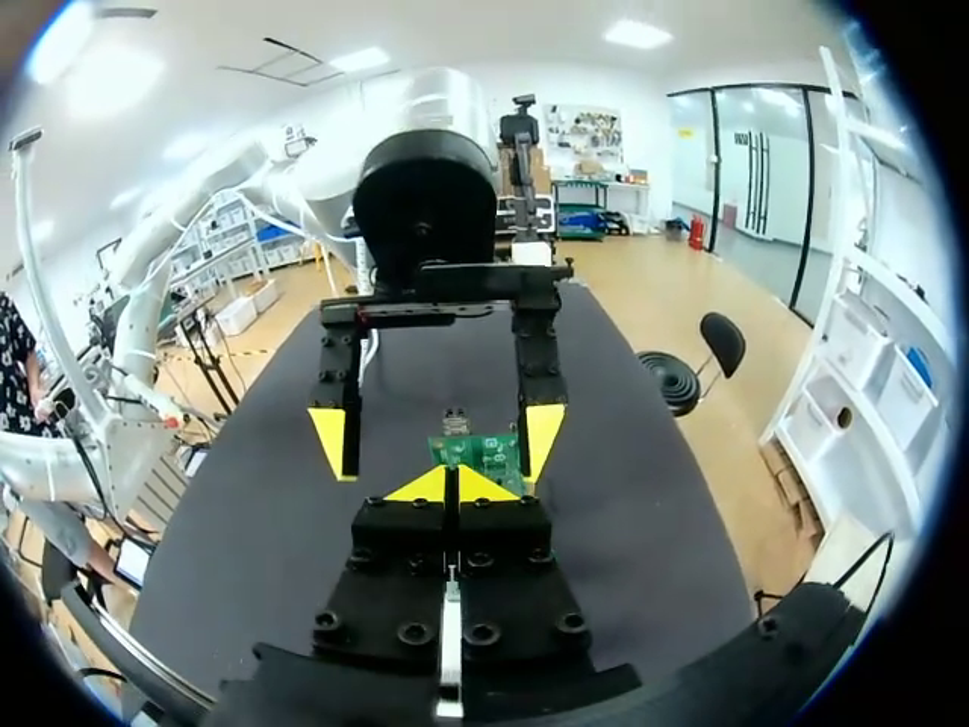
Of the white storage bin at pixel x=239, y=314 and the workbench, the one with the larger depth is the white storage bin.
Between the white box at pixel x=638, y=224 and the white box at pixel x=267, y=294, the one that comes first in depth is the white box at pixel x=267, y=294.
